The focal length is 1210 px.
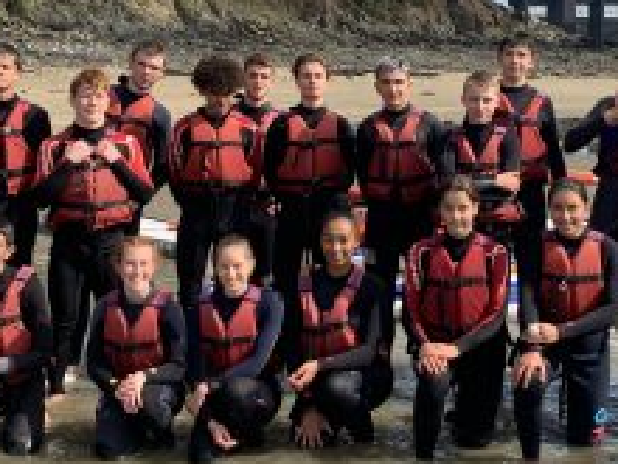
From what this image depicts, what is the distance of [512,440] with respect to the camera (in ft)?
20.3

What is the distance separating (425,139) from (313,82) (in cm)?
69

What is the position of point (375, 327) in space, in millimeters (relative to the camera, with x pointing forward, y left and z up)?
(5934, -324, -460)

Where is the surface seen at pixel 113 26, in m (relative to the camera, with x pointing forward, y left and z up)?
(42.31, 6.80, 7.18)

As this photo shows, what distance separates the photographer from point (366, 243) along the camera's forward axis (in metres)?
7.05

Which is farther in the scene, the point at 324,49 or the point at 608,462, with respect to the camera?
the point at 324,49

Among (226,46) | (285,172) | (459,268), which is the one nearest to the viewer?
(459,268)

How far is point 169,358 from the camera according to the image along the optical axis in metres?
5.93

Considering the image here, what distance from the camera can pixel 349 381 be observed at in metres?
5.91

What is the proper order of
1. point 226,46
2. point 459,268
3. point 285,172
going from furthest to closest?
point 226,46, point 285,172, point 459,268

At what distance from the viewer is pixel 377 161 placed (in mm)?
6737

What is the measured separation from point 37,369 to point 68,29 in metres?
35.3

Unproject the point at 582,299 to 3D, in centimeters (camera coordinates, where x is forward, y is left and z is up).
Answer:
(583, -132, -32)

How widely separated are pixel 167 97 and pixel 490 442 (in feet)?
61.6

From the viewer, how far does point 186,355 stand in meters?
5.94

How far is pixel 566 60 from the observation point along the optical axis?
5824cm

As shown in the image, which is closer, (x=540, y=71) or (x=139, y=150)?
(x=139, y=150)

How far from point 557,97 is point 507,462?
30.7 metres

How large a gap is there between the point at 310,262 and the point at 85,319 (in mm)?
1334

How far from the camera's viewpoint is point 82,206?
21.6ft

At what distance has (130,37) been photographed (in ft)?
133

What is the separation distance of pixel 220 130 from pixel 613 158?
2.27m

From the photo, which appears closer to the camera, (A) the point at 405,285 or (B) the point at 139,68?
(A) the point at 405,285
